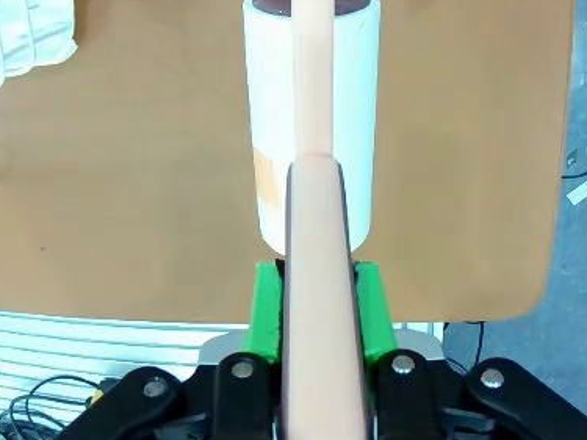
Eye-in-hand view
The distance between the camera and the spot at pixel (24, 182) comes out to 483 mm.
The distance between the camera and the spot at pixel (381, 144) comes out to 427 mm.
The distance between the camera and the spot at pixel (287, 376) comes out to 125 mm.
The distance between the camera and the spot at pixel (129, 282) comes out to 522 mm.
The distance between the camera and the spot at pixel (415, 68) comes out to 394 mm.
